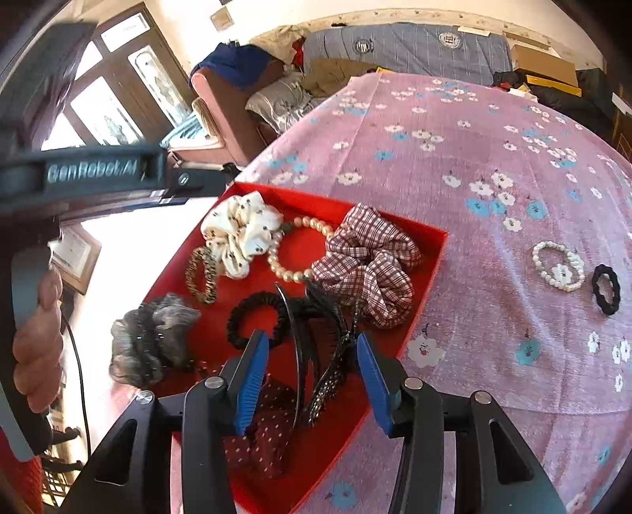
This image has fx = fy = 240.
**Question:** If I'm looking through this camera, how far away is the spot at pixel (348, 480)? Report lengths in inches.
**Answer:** about 4.7in

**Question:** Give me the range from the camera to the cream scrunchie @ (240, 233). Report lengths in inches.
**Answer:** about 8.6in

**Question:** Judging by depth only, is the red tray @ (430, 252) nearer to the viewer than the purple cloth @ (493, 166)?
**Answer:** yes

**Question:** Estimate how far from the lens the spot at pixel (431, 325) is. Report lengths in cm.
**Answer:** about 15.9cm

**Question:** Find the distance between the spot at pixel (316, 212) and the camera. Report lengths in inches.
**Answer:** about 8.8in

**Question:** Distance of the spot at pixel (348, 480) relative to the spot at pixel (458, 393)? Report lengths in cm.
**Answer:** about 9.6cm

